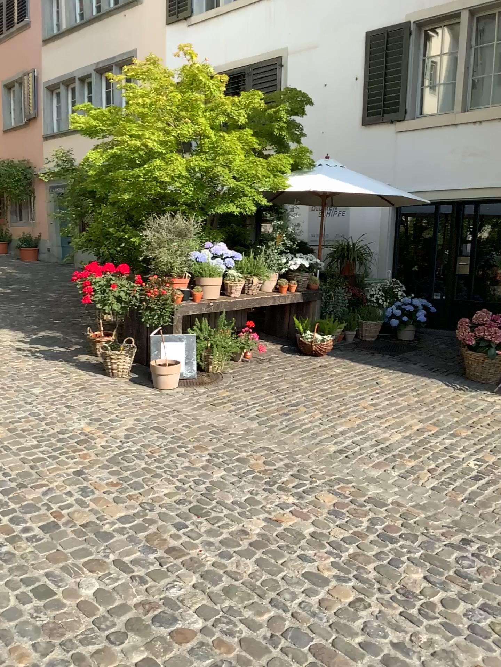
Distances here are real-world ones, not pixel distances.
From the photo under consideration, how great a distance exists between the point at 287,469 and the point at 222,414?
113cm

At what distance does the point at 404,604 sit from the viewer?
7.55 ft

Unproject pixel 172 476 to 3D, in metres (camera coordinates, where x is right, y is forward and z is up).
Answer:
(-0.48, 3.33, -0.87)

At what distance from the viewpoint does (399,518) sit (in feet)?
9.91

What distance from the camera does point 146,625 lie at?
6.83 feet

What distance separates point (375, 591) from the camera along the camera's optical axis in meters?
2.37

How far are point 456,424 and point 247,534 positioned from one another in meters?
2.67

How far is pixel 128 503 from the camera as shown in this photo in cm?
297

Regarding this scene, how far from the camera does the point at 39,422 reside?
4.09 m

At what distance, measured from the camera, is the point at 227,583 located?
236 cm

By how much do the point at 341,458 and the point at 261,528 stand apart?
1.16 meters

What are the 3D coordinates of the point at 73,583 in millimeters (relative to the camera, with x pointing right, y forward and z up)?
(-736, 2291, -1041)

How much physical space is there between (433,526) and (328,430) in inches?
58.9

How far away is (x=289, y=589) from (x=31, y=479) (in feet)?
5.47

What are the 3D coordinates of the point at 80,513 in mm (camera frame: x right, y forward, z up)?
(-873, 2842, -931)

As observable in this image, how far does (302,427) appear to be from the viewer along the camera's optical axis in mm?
4422

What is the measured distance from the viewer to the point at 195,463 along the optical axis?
11.6 ft
